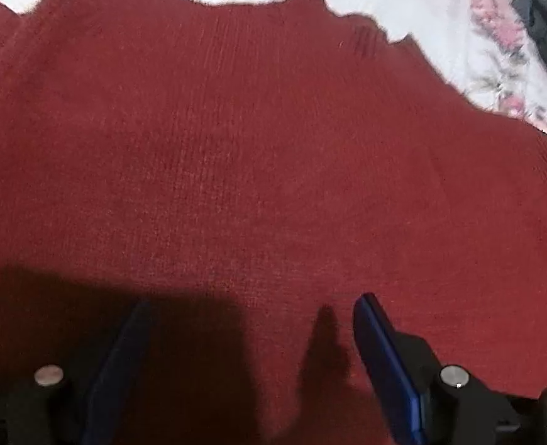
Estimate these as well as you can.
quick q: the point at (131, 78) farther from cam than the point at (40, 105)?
Yes.
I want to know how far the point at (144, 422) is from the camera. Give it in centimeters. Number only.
11.1
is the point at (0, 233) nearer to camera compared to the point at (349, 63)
Yes.
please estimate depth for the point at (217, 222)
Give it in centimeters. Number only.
15.7
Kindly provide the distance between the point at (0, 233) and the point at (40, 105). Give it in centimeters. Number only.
6.1
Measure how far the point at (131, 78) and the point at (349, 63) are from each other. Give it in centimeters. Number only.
15.2
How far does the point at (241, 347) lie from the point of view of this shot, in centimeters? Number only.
13.9
